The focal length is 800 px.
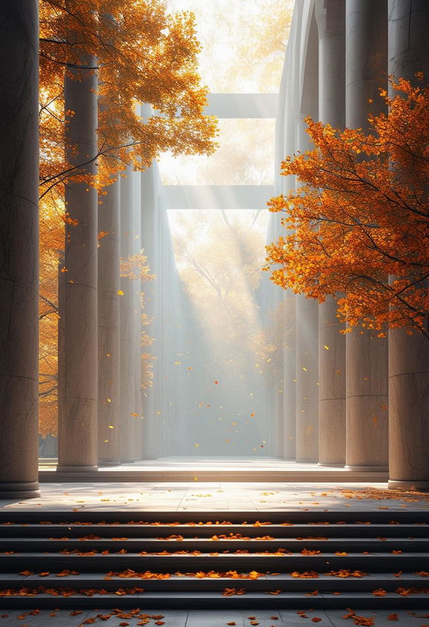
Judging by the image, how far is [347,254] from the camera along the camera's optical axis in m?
14.0

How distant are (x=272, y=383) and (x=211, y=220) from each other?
25589 mm

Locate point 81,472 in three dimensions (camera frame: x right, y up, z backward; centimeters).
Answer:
(-312, -372, -1877)

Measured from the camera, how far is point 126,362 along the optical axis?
1208 inches

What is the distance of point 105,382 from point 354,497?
12907 millimetres

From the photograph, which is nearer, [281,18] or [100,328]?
[100,328]

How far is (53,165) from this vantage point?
17422 millimetres

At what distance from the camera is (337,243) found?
1434cm

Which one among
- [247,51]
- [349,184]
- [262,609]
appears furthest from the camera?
[247,51]

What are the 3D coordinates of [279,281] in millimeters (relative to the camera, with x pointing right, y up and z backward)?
(1180, 569, -14461)

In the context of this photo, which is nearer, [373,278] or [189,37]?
[373,278]

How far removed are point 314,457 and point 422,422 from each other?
59.2ft

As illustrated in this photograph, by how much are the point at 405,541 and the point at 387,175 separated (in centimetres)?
593

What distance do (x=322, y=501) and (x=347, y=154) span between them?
5.61 m

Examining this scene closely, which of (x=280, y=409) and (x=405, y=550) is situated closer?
(x=405, y=550)

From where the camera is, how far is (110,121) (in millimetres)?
18922

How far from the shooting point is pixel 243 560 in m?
9.34

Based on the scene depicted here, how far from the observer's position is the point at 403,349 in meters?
14.7

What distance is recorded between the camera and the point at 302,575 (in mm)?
9102

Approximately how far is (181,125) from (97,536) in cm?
1062

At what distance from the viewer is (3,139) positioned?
12.8 meters

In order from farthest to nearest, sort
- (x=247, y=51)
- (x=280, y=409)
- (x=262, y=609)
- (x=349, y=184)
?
1. (x=247, y=51)
2. (x=280, y=409)
3. (x=349, y=184)
4. (x=262, y=609)

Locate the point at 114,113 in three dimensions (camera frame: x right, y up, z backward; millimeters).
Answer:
(-2317, 4649, -18641)
